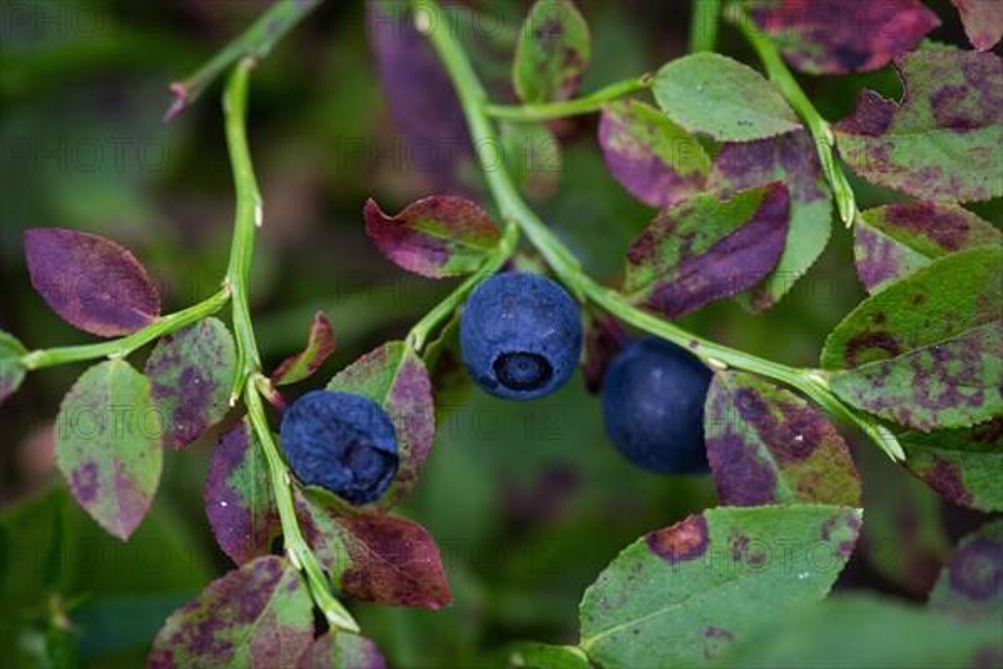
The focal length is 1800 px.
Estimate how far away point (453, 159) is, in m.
0.150
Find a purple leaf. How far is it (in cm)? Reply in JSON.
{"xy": [111, 445], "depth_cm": 10.0}
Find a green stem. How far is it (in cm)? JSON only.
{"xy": [127, 340], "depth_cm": 10.4}
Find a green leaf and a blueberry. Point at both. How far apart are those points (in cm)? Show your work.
Green leaf: pixel (926, 345), depth ≈ 10.3 cm
Blueberry: pixel (657, 407), depth ≈ 11.3 cm
Offset across the image ≈ 1.5 cm
Depth offset = 11.3 − 10.3 = 1.0 cm
Straight-line distance = √(offset across the image² + depth offset²) = √(1.5² + 1.0²) = 1.8 cm
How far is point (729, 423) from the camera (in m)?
0.107
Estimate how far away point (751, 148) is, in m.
0.111
